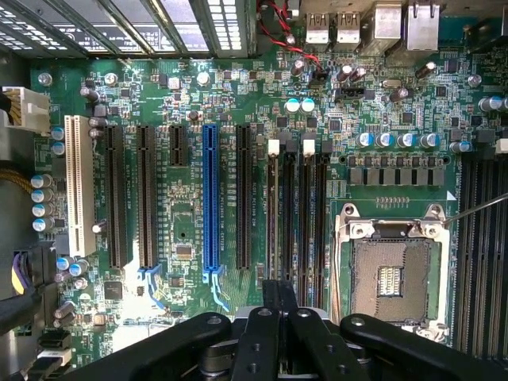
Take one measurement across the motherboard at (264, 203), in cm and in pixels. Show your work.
Actual size: about 26.6 cm
Edge pixels: (41, 214), (460, 194)
Size in pixels = sqrt((460 - 41)^2 + (214 - 194)^2) = 419 px
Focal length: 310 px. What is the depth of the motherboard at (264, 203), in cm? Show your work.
Distance = focal length * actual size / size in pixels = 310 * 26.6 / 419 = 19.7 cm
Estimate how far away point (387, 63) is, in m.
0.193
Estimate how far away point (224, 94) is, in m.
0.197
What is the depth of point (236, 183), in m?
0.198
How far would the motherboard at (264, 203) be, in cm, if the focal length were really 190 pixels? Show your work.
Distance = focal length * actual size / size in pixels = 190 * 26.6 / 419 = 12.1 cm
